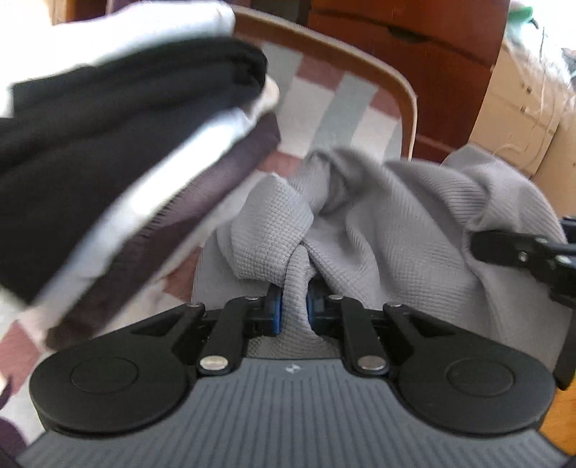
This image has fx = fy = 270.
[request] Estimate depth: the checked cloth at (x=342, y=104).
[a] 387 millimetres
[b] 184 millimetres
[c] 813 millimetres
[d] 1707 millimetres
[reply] [a]
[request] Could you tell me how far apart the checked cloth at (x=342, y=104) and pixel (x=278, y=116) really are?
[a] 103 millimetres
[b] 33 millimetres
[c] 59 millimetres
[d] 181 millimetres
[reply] [a]
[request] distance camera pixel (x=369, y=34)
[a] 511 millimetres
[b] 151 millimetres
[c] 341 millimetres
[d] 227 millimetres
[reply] [c]
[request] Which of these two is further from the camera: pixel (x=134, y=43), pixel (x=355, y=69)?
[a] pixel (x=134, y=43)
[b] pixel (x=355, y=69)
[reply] [b]
